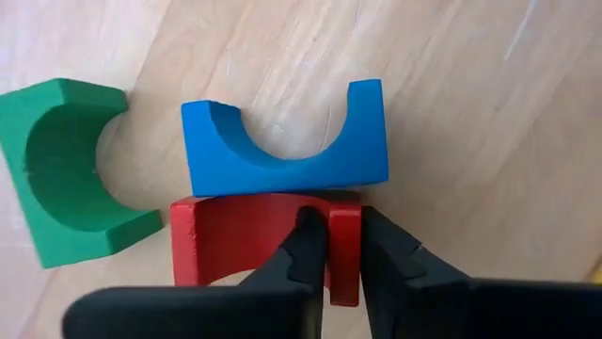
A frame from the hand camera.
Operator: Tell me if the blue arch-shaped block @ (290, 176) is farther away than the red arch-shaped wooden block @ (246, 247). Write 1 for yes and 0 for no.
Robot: 0
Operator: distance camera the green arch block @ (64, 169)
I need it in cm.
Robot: 11.1 cm
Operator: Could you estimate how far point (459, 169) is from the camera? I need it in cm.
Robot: 11.3 cm
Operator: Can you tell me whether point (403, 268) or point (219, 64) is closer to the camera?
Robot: Point (403, 268)
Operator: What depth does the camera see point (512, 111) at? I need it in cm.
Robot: 10.9 cm
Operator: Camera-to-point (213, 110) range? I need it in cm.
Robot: 9.2 cm
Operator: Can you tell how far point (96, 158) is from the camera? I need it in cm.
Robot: 12.7 cm
